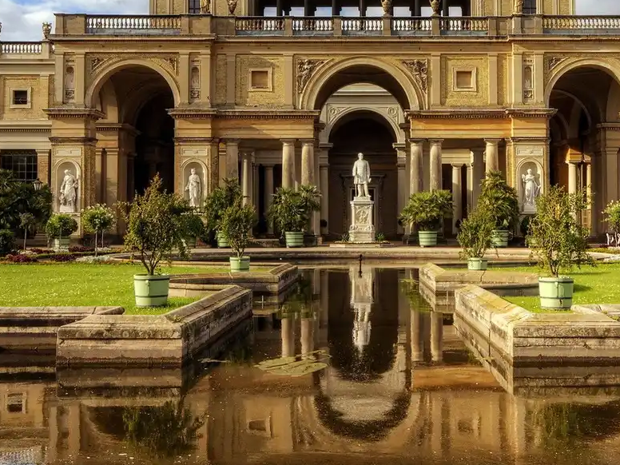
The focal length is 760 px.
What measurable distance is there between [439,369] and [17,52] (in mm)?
40873

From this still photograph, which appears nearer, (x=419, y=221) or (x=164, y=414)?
(x=164, y=414)

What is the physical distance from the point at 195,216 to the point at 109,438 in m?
21.1

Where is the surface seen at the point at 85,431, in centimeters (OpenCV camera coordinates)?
(-203, 180, 725)

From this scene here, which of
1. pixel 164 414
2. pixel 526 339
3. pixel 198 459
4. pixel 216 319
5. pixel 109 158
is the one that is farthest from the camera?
pixel 109 158

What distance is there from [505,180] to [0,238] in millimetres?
20221

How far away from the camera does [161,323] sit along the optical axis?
393 inches

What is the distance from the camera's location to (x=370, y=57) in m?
35.7

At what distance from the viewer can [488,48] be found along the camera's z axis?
3518cm

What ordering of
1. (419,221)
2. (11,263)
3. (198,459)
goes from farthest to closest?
1. (419,221)
2. (11,263)
3. (198,459)

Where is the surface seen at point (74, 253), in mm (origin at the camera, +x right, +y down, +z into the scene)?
(-8539, 721, 28758)

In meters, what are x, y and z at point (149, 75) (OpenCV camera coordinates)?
(-8.04, -7.98, 38.89)

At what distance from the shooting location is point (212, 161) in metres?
35.5

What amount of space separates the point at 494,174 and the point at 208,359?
77.4 ft

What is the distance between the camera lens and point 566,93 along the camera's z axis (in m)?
41.2

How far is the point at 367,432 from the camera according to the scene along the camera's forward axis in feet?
22.7

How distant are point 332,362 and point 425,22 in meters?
29.6

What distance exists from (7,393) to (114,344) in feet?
4.66

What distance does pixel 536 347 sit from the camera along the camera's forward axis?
948cm

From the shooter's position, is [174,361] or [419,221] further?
[419,221]

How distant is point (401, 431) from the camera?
6901mm

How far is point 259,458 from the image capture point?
6297 millimetres

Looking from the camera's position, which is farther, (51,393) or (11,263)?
(11,263)
